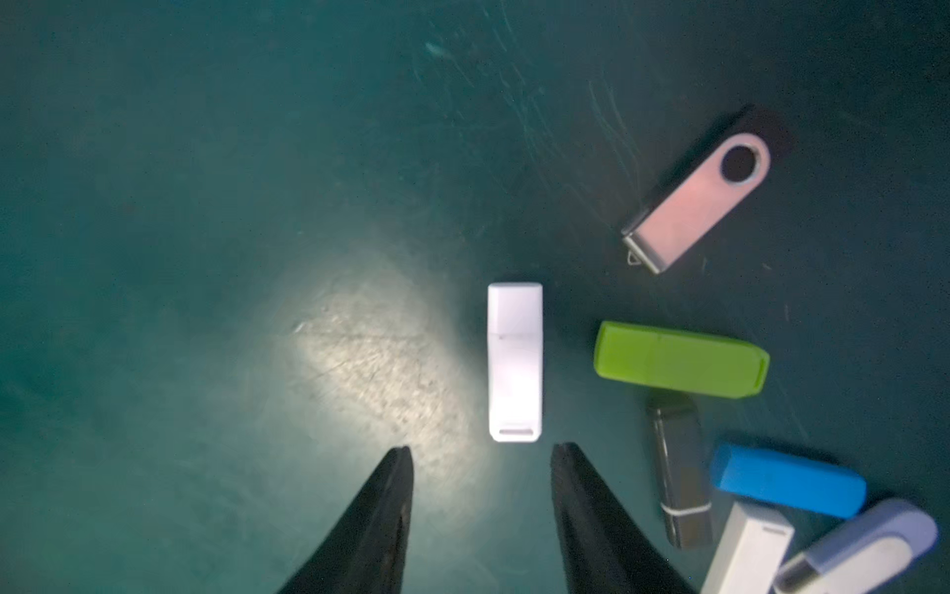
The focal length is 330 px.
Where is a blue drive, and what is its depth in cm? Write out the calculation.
Location: (767, 475)
Edges: (782, 504), (793, 456)
Span in the image = √((793 - 782)² + (504 - 456)²) = 49 px
Real span ≈ 1.7 cm
Distance from the camera = focal length × real span / span in the image = 330 × 1.7 / 49 = 11.4 cm
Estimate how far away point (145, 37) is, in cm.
11.2
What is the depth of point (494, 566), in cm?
14.3
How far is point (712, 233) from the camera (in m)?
0.116
